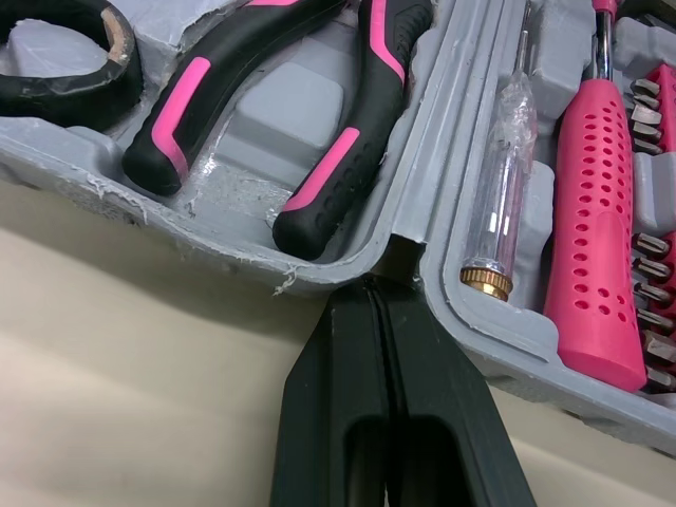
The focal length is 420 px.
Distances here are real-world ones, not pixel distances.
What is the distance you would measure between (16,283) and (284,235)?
0.058 m

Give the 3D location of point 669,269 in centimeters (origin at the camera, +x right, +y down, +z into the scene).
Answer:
(9.0, 0.3, 11.0)

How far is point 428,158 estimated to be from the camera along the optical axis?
0.101 m

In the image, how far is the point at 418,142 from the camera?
0.333 ft

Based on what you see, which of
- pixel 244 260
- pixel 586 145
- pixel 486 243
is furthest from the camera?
pixel 586 145

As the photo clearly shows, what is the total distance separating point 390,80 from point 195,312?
7.6 cm

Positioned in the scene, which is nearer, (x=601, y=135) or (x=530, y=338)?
(x=530, y=338)

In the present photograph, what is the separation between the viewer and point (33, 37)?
0.317 ft

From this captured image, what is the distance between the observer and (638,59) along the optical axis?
148 millimetres

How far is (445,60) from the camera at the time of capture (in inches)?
4.61

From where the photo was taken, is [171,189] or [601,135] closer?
[171,189]

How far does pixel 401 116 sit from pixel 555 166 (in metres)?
0.057

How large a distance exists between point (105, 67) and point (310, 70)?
5.1cm

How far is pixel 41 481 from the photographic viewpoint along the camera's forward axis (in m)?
0.075

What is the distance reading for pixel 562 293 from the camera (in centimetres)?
9.9

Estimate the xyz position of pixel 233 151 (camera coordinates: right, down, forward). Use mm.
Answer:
(-25, -27, 103)

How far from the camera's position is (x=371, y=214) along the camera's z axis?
9.3 centimetres

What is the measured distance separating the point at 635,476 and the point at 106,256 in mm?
136

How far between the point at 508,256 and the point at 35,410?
0.104 meters

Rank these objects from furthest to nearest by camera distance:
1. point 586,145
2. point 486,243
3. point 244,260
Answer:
point 586,145, point 486,243, point 244,260

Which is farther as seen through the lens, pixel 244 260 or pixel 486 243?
pixel 486 243

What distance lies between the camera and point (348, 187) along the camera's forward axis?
0.093 metres

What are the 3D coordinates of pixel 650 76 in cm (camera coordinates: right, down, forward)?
(11.6, -6.7, 14.9)
